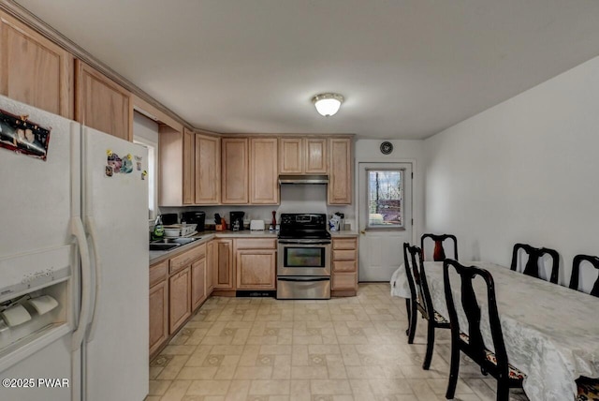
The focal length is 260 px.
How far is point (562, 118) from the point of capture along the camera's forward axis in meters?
2.05

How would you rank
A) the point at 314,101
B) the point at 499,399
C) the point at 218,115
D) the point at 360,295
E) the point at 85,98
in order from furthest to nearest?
the point at 360,295 → the point at 218,115 → the point at 314,101 → the point at 85,98 → the point at 499,399

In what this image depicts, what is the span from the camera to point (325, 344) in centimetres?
252

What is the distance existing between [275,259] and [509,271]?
258 cm

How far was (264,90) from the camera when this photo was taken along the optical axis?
239cm

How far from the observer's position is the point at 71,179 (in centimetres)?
118

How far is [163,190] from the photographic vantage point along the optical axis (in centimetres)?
345

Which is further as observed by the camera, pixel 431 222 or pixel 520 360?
pixel 431 222

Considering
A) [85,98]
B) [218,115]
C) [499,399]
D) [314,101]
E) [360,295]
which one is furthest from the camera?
[360,295]

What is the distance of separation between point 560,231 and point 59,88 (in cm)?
364

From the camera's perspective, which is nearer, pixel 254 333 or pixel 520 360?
pixel 520 360

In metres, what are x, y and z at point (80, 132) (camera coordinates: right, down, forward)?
(-1.02, -0.31, 1.23)

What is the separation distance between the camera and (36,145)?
3.39 feet

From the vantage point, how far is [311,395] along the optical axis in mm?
1856

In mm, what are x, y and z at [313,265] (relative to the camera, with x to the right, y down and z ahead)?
(187, 896, 3645)

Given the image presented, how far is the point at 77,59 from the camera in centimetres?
174

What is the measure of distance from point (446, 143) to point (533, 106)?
4.49 ft

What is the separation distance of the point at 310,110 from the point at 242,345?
2481mm

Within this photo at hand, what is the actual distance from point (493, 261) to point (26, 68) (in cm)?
396

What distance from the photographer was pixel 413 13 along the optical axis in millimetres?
1392

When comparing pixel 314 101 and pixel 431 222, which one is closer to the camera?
pixel 314 101

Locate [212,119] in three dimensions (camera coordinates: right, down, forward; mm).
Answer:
(-1079, -1009, 3297)

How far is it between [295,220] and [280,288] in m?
1.05
